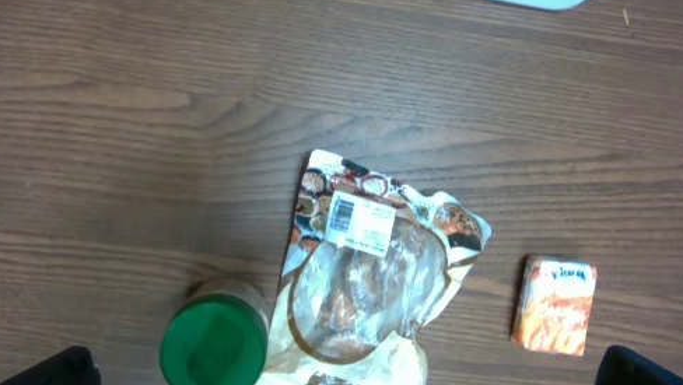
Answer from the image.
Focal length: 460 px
Looking through the camera, pixel [420, 219] is about 35.0 centimeters away.
The distance from the camera to pixel [23, 83] is 33.6 centimeters.
Along the camera's viewing axis, pixel [454, 58] is 38.3 centimeters out.
From the viewpoint of this photo, pixel [200, 221] is 35.3 centimeters away.
The distance from the camera to pixel [60, 37] is 34.0 centimeters.
Pixel [60, 37] and pixel [23, 83] are 4.5 centimeters apart.
Looking through the camera, pixel [156, 335] is about 34.8 centimeters away.
From the viewpoint of this photo, pixel [321, 231] is 34.8 centimeters away.
